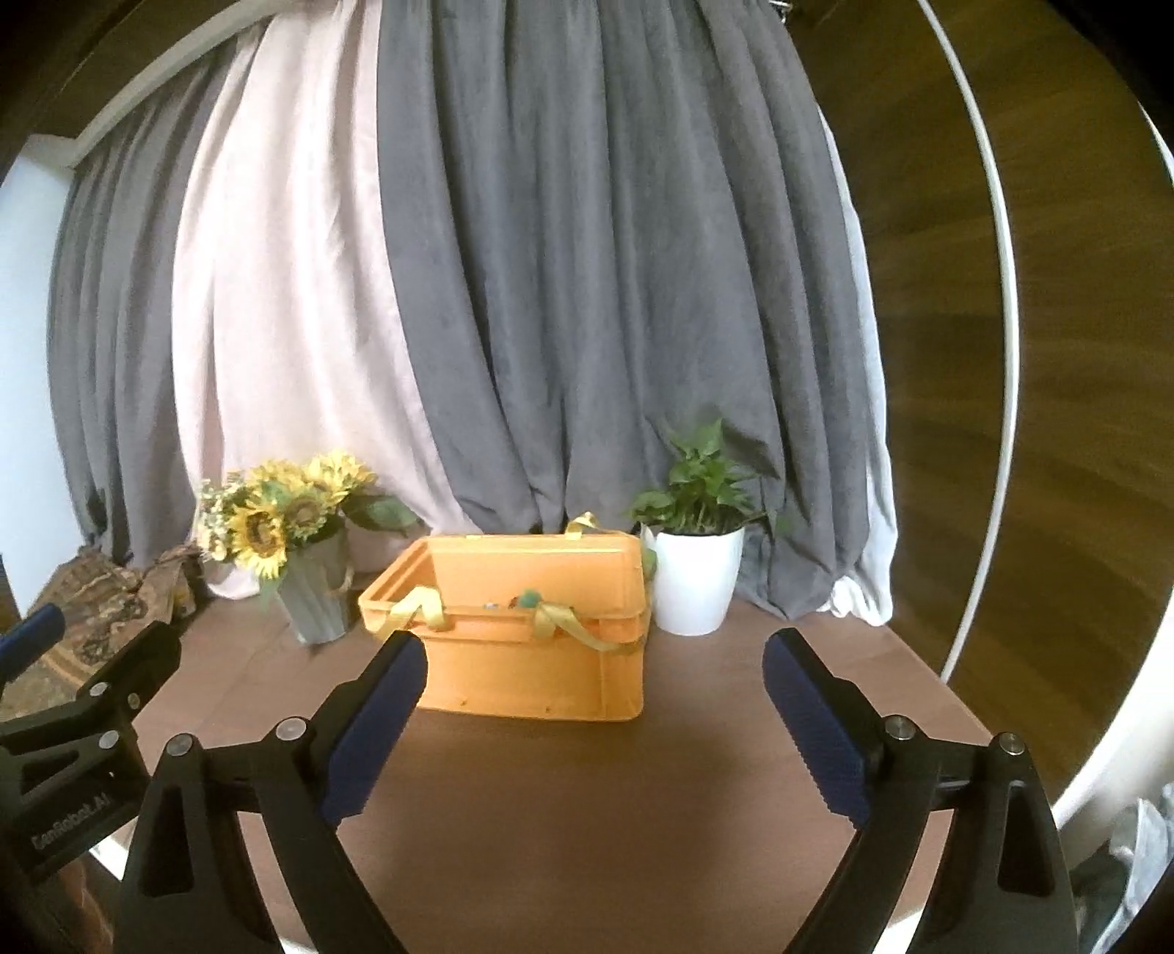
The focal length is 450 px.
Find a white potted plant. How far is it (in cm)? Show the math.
Location: (695, 521)
Endpoints: (682, 438), (721, 623)
Span in pixels = sqrt((721 - 682)**2 + (623 - 438)**2) = 189 px
Physical span ~ 25.4 cm
Distance = focal length * physical span / span in pixels = 450 * 25.4 / 189 = 60.5 cm
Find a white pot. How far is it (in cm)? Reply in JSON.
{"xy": [695, 577], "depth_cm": 54.6}
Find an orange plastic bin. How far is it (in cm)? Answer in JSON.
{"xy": [495, 660], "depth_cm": 42.7}
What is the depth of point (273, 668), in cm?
49.2
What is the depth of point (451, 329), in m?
0.57
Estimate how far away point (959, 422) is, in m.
0.39
